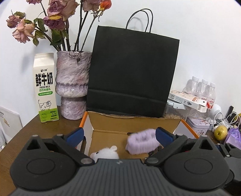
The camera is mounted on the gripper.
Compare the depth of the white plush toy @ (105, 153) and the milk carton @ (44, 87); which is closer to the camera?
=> the white plush toy
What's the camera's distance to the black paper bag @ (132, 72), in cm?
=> 31.5 cm
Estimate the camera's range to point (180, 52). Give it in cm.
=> 37.9 cm
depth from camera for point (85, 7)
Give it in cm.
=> 19.1 cm
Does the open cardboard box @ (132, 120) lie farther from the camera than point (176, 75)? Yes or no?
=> no
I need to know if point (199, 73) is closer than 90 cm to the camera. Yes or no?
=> yes
